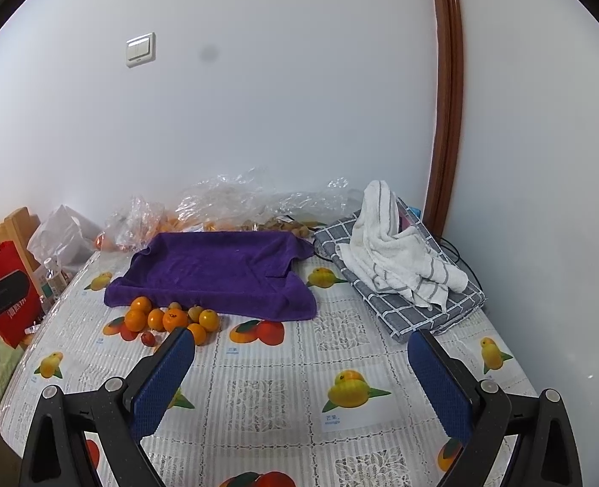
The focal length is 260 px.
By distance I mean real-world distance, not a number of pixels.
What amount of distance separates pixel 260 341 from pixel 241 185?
37.7 cm

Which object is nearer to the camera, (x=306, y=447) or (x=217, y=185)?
(x=306, y=447)

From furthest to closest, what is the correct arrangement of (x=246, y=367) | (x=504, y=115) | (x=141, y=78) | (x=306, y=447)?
(x=141, y=78) > (x=504, y=115) > (x=246, y=367) > (x=306, y=447)

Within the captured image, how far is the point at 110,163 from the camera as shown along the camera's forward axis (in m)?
0.589

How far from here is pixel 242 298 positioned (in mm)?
399

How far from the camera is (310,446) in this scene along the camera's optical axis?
0.222m

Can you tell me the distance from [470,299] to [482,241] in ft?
0.649

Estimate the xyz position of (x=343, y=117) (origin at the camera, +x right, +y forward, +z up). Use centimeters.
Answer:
(10.8, 58.7, 31.1)

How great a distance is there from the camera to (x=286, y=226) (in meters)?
0.609

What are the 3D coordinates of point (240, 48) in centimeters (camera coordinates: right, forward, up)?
(-14.0, 48.6, 46.8)

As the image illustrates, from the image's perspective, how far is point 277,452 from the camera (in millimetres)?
216

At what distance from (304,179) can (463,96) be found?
0.490 metres

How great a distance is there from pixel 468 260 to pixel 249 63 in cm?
72.0

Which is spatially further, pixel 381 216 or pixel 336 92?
pixel 336 92

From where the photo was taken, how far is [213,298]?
1.307 ft

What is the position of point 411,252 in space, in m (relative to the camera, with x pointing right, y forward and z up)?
(0.187, 0.411, -0.014)

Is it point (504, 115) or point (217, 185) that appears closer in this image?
point (504, 115)

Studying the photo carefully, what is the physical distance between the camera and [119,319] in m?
0.375

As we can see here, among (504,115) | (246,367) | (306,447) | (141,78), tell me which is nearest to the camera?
(306,447)

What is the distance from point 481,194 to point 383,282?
0.351 meters

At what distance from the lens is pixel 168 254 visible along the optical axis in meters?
0.551

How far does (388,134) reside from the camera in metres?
0.609

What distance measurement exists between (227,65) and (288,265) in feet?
1.625
